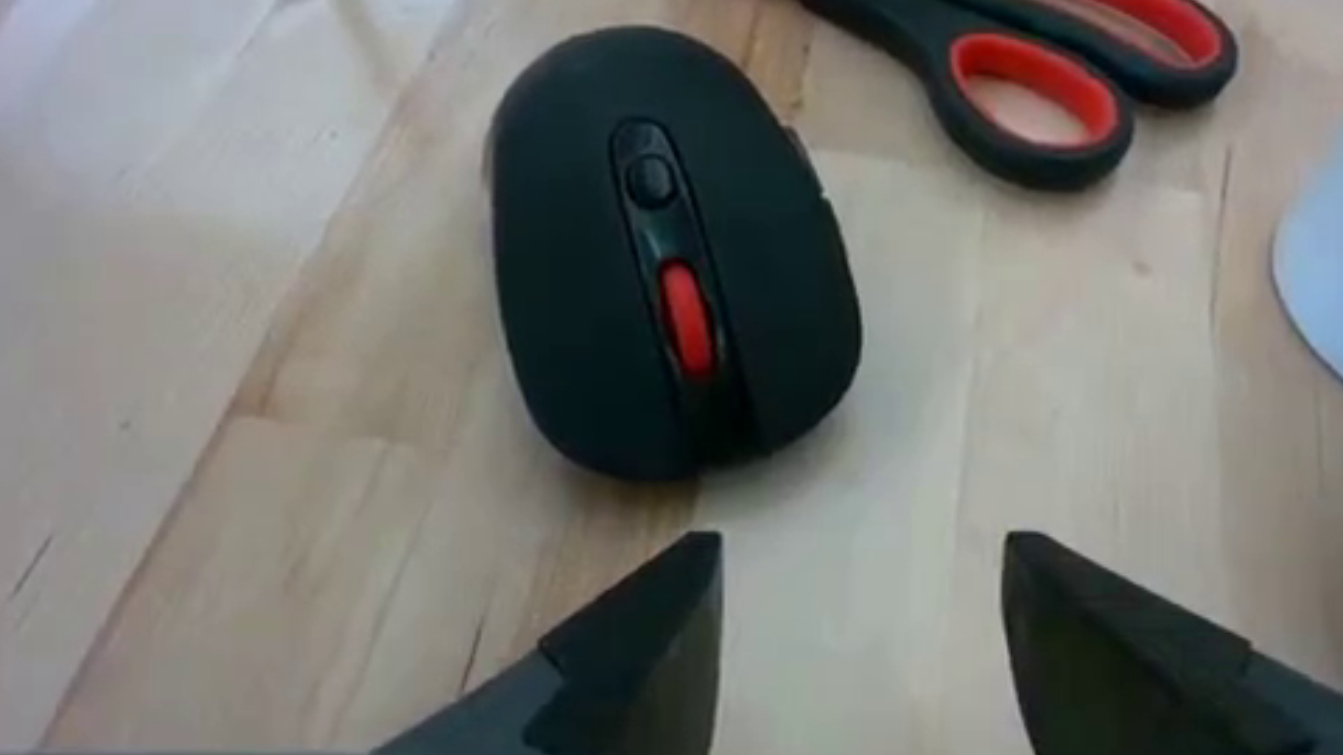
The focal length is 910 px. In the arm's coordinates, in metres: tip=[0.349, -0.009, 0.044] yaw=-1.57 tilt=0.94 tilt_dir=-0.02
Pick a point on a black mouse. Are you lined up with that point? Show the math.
Black mouse: at (670, 253)
Where the gripper would land if it went straight down: (838, 682)
Error right in the image ≈ -0.028 m
Error up in the image ≈ 0.059 m
Image right, in the arm's axes = (cos(yaw), sin(yaw)) = (cos(-1.57), sin(-1.57)) = (0.001, -1.000)
Image up, in the arm's axes = (-sin(yaw), cos(yaw)) = (1.000, 0.001)
Move = error right × image right + error up × image up = -0.028 × (0.001, -1.000) + 0.059 × (1.000, 0.001) = (0.059, 0.028) m
New position = tip + move = (0.349, -0.009) + (0.059, 0.028) = (0.408, 0.019) m
Distance to move = √(0.059² + 0.028²) = 0.065 m
Lined up (within 0.02 m)? 0.065 ≥ 0.02, so no
